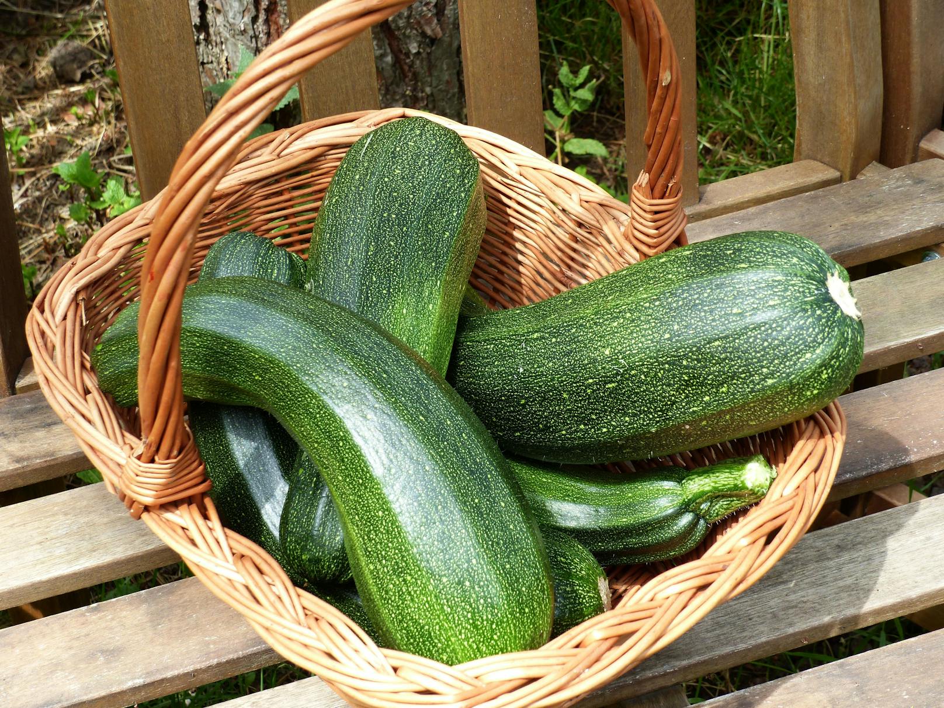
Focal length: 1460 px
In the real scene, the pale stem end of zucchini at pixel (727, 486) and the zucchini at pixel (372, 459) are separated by 202 millimeters, point to point.
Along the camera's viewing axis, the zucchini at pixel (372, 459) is 749 millimeters out.
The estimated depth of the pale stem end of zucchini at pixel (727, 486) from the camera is 807 millimeters.
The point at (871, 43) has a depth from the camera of 1127 millimeters.
